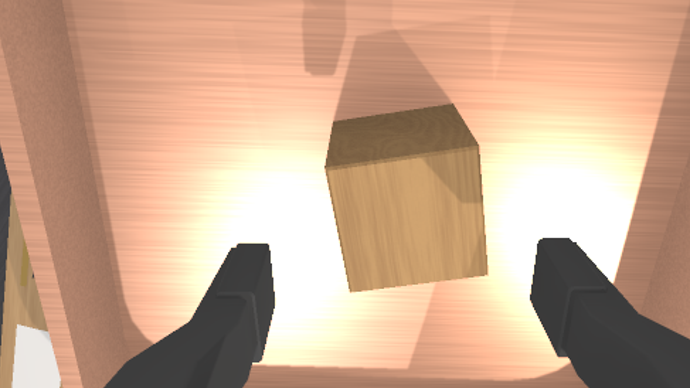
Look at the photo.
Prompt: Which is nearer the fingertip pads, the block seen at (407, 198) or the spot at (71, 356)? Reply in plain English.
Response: Looks like the block seen at (407, 198).

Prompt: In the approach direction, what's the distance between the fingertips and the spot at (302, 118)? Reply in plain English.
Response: About 7cm, forward only.

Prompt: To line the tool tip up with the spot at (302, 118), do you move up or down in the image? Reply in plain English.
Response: Up, in the camera frame.

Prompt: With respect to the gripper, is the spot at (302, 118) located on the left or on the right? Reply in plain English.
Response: I'd say left.

